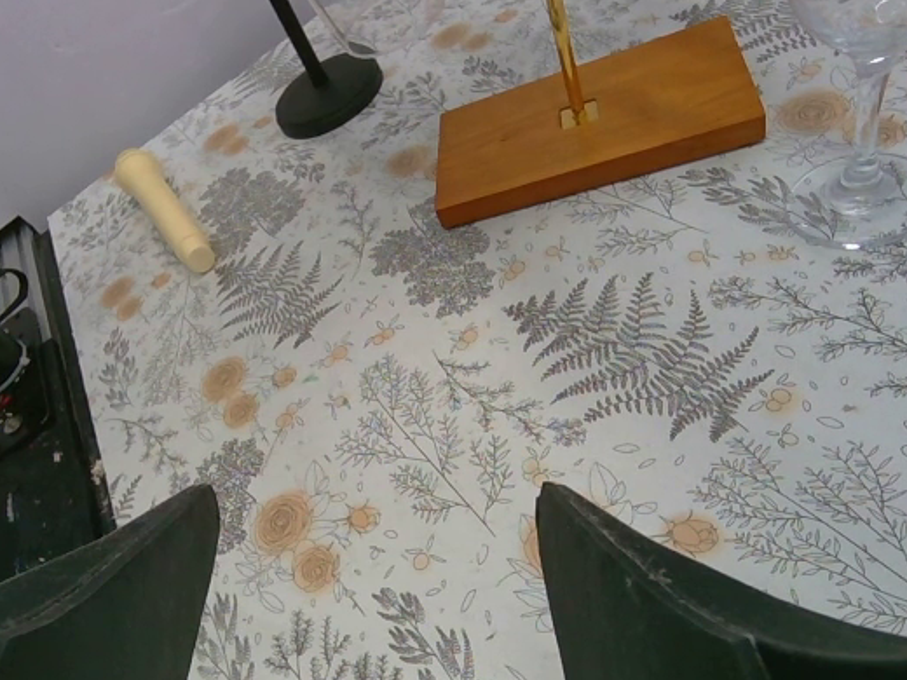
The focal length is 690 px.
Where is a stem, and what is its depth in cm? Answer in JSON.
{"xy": [864, 170], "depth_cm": 35.5}
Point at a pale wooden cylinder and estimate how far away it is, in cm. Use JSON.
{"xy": [140, 173], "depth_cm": 69.0}
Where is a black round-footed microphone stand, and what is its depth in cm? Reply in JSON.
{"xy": [337, 86], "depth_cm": 66.5}
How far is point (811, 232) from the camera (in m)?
0.366
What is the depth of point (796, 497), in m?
0.301
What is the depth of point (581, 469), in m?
0.352
